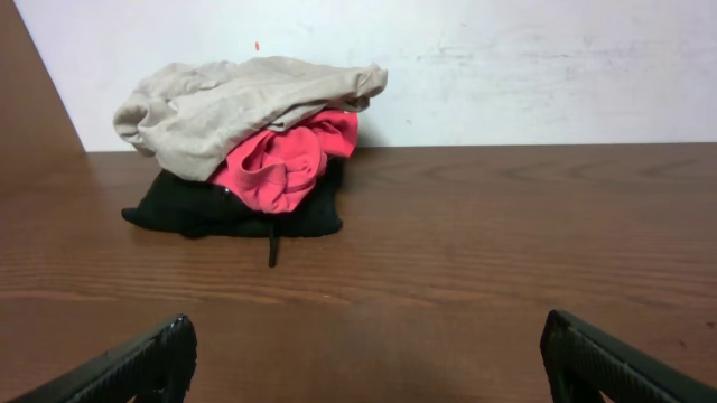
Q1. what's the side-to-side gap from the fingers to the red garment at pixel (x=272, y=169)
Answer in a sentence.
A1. The left-right offset of the red garment at pixel (x=272, y=169) with respect to the end effector is 3.3 inches to the left.

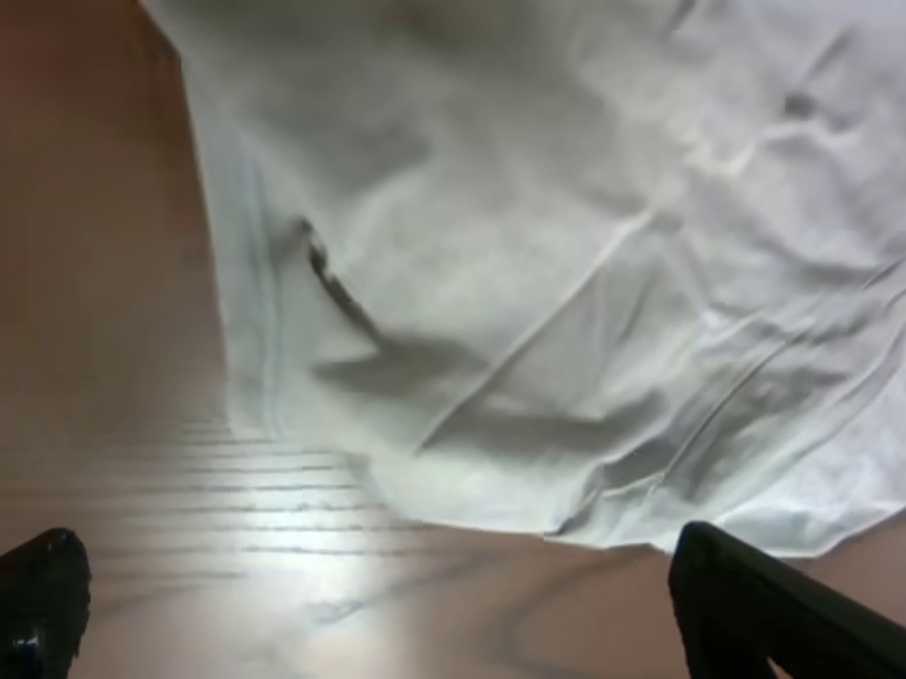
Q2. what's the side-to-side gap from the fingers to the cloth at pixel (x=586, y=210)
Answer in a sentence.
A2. The left-right offset of the cloth with respect to the end effector is 2.9 inches to the right.

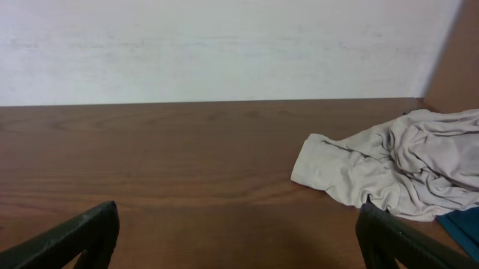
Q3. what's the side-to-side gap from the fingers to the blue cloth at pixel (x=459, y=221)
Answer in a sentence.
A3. The left-right offset of the blue cloth at pixel (x=459, y=221) with respect to the end effector is 10.9 inches to the right.

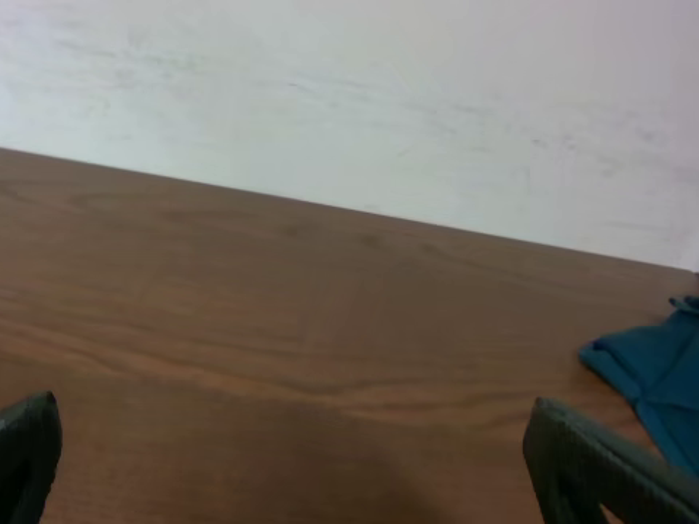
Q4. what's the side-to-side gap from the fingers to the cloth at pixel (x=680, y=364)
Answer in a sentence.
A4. The left-right offset of the cloth with respect to the end effector is 12.5 inches to the right.

